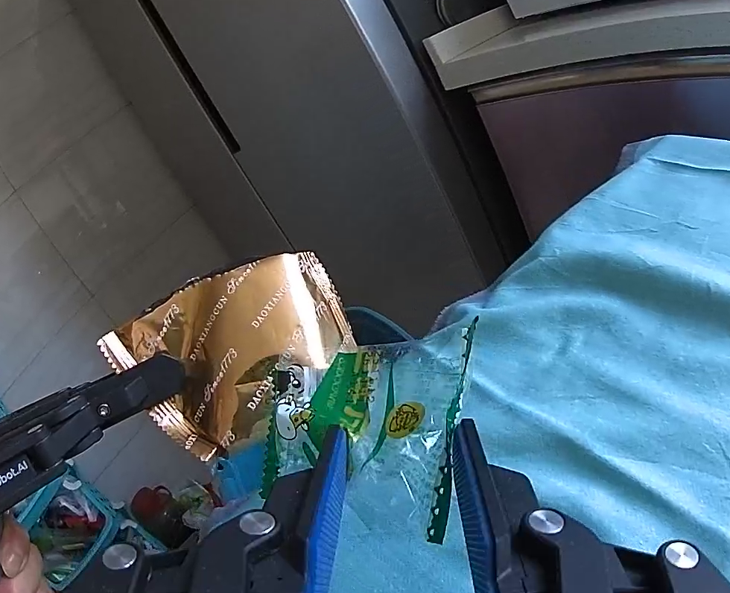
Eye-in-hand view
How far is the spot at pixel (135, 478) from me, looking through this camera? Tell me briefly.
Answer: Depth: 50.8 inches.
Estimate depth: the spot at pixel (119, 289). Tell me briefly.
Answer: Roughly 48.8 inches.
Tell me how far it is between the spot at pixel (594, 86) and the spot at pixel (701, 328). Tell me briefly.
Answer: Best guess: 17.0 inches.
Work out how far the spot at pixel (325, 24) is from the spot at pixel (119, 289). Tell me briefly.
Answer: That's roughly 40.1 inches.
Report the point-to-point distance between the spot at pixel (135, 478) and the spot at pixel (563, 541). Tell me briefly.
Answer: Close to 61.4 inches.
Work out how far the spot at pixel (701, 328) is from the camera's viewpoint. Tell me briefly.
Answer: It's 6.7 inches away.
